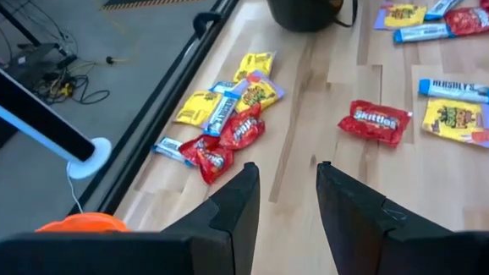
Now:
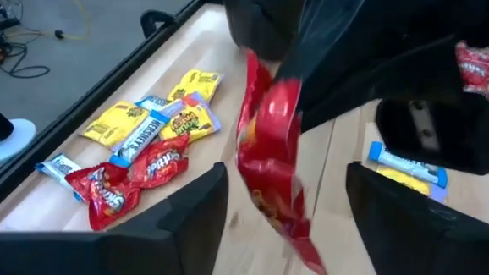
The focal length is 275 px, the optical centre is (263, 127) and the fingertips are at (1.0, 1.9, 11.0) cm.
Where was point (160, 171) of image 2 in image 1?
[244, 135]
